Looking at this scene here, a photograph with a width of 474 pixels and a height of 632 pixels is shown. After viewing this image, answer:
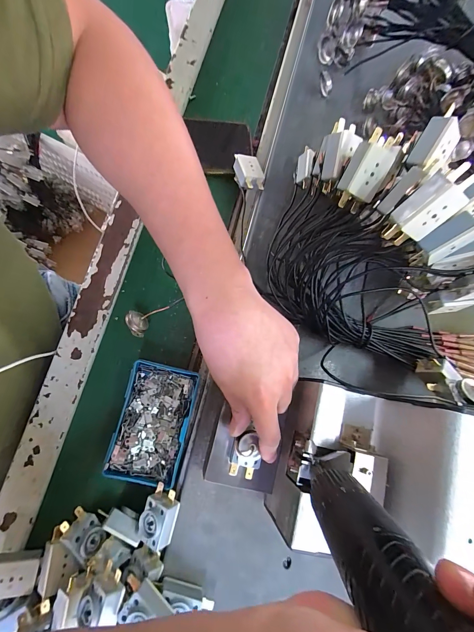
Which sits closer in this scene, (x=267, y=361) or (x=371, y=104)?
(x=267, y=361)

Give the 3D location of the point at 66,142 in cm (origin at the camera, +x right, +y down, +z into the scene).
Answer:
(-45.9, -46.6, 75.6)

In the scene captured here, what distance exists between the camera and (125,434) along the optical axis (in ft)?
0.958

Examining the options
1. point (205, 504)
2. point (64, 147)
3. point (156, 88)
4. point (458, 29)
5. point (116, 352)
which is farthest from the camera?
point (64, 147)

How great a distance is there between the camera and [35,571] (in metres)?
0.252

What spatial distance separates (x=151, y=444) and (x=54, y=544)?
11.5cm

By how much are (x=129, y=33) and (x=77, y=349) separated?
0.279m

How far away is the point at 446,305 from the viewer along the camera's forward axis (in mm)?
279

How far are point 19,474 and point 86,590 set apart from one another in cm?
12.5

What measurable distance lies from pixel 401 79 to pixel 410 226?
301mm

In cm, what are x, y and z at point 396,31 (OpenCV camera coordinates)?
(21.3, -38.1, 37.7)

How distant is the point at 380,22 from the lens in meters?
0.380

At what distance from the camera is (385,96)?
383mm

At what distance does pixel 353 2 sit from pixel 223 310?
482 mm

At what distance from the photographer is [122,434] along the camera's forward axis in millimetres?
290

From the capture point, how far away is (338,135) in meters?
0.249

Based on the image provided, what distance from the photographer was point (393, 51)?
371 millimetres

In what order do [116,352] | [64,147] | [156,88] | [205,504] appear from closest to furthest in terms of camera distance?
1. [156,88]
2. [205,504]
3. [116,352]
4. [64,147]

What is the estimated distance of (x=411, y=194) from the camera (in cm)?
20.2

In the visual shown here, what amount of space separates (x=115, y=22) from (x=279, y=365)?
0.271 m

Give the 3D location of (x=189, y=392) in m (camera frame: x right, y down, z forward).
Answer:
(-0.052, 0.084, 0.306)

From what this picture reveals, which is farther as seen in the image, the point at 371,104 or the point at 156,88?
the point at 371,104

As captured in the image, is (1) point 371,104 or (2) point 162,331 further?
(1) point 371,104
